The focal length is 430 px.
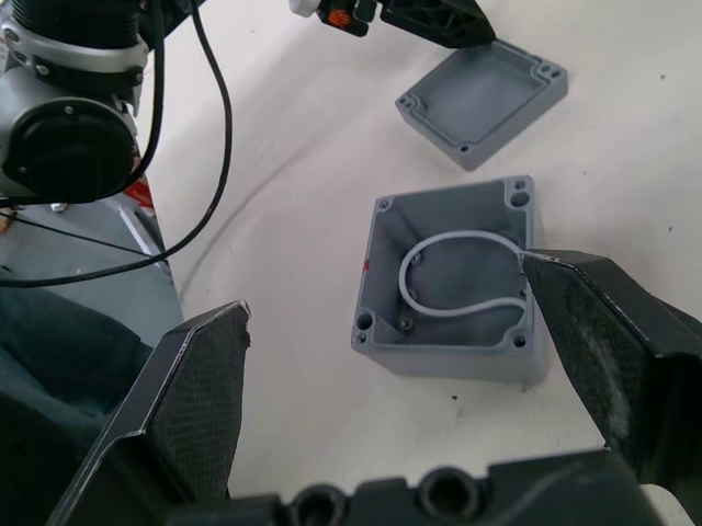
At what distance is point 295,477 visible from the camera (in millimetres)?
203

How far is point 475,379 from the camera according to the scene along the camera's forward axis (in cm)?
18.7

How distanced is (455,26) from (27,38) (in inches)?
9.41

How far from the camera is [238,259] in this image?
290 millimetres

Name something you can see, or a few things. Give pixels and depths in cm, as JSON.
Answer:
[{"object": "box", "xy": [450, 297], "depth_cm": 20.8}]

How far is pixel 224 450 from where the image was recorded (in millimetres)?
80

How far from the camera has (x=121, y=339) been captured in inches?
29.32

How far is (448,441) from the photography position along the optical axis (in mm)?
183

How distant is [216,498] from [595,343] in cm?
7.0

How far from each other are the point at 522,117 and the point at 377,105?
108 millimetres

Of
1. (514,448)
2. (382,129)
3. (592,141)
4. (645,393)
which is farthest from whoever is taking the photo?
(382,129)

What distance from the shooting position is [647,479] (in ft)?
0.215

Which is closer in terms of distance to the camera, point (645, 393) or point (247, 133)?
point (645, 393)

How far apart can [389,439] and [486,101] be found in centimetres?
20.3

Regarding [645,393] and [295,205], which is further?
[295,205]

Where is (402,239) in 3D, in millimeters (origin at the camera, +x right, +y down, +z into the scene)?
(25, -11, 215)

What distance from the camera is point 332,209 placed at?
0.279 m

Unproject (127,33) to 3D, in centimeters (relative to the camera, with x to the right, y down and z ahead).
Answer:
(-12.4, -12.7, 23.5)
